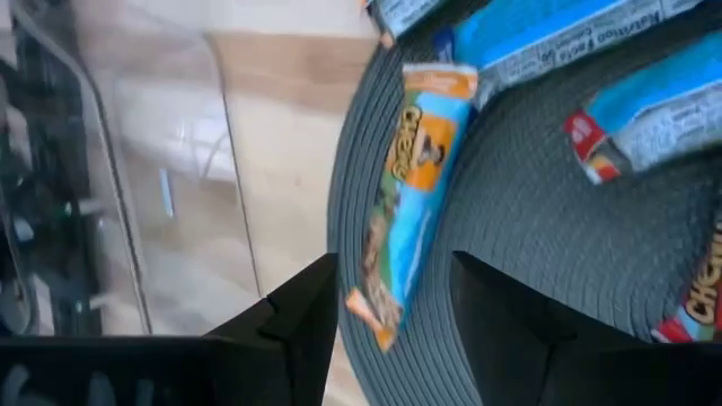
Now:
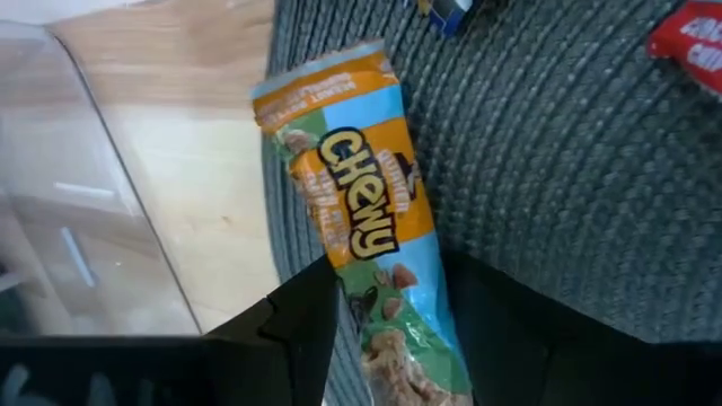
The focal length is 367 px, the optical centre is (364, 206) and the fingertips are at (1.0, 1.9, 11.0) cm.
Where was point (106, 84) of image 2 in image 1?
[236, 77]
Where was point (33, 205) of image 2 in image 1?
[140, 148]
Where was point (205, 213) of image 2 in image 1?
[282, 175]
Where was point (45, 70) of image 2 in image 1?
[191, 60]
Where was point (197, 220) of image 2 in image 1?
[275, 179]
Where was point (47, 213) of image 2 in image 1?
[151, 156]
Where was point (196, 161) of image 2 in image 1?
[286, 140]
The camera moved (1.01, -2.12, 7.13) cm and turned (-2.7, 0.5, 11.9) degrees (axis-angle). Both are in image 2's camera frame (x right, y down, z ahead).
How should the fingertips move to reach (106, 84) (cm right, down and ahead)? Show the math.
In image 1: (236, 77)
Lens distortion: small
Corrected for the turn = (236, 77) rotated by (2.7, -0.5, -11.9) degrees = (204, 87)
Disparity in x = 204 - 106 = 98 px
Pixels from centre = 204 - 364 = -160 px
Depth = (focal length · move right - pixels from centre · move ahead) / disparity = (367 · 1.01 - (-160) · 7.13) / 98 = (370.67 - (-1140.8)) / 98 = 1511.47 / 98 = 15.4 cm
Right of the camera ≈ -11.0 cm
Down from the camera ≈ -5.2 cm
From the fingertips = (right, down, depth) - fingertips = (-11.0, -5.2, 15.4) - (1.0, 1.9, 11.0) = (-12.0, -7.1, 4.4) cm
Is that point where the fingertips would close? no
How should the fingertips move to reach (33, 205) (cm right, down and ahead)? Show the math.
In image 1: (140, 148)
Lens distortion: small
Corrected for the turn = (140, 148) rotated by (2.7, -0.5, -11.9) degrees = (125, 178)
Disparity in x = 125 - 33 = 92 px
Pixels from centre = 125 - 364 = -239 px
Depth = (focal length · move right - pixels from centre · move ahead) / disparity = (367 · 1.01 - (-239) · 7.13) / 92 = (370.67 - (-1704.07)) / 92 = 2074.74 / 92 = 22.6 cm
Right of the camera ≈ -20.7 cm
Down from the camera ≈ 0.0 cm
From the fingertips = (right, down, depth) - fingertips = (-20.7, 0.0, 22.6) - (1.0, 1.9, 11.0) = (-21.7, -1.9, 11.6) cm
Is that point where the fingertips would close? no
